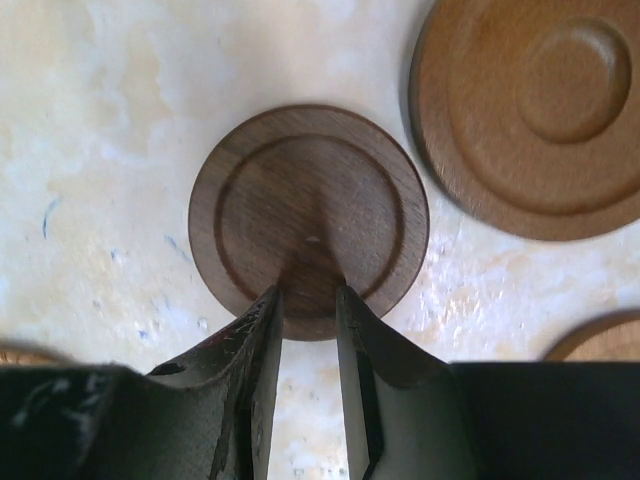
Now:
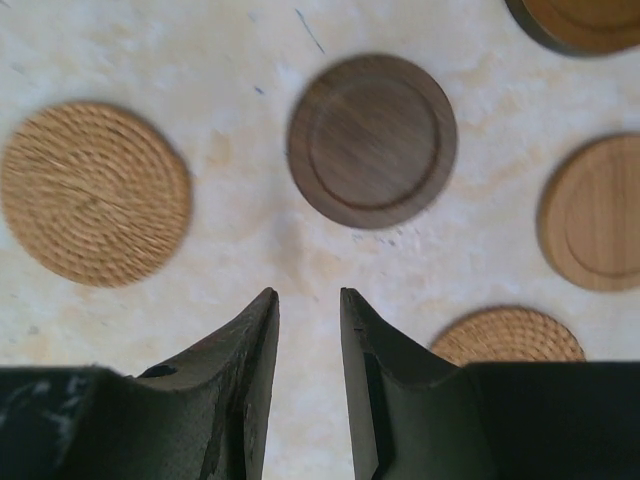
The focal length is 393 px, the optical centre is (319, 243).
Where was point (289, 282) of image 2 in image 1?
out of view
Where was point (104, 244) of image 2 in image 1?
out of view
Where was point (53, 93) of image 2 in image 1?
out of view
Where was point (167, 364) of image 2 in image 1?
on the gripper
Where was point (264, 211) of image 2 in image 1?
hidden
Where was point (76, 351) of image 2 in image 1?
out of view
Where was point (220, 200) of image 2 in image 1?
hidden
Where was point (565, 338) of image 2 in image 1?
out of view
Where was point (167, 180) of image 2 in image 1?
hidden
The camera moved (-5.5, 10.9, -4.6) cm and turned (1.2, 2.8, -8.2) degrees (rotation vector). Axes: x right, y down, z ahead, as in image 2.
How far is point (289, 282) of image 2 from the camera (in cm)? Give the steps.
Same point in image 1: out of view, so can't triangulate
Depth ≈ 22.6 cm
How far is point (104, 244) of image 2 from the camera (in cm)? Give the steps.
Same point in image 1: out of view, so can't triangulate
Depth ≈ 21.4 cm
